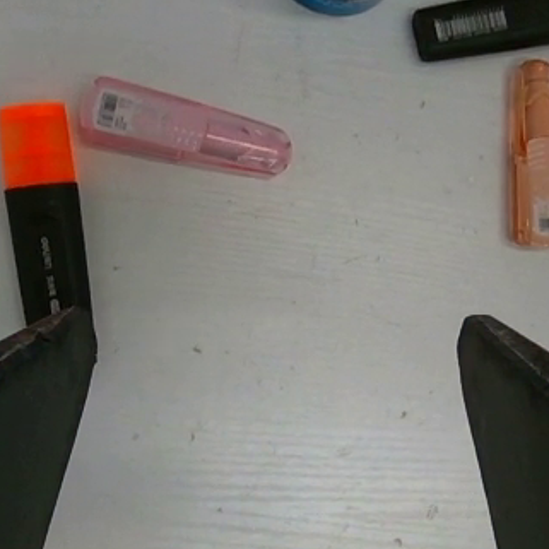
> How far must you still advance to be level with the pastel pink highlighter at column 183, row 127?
Roughly 0.128 m
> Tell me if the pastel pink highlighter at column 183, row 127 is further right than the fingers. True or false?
False
